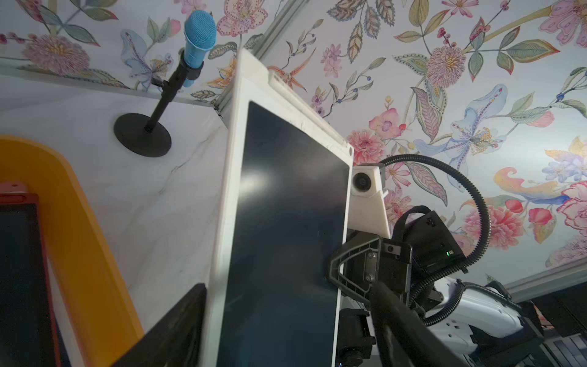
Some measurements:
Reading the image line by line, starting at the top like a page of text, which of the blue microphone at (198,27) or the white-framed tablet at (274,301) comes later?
The white-framed tablet

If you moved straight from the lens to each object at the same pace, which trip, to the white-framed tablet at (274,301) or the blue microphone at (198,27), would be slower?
The blue microphone

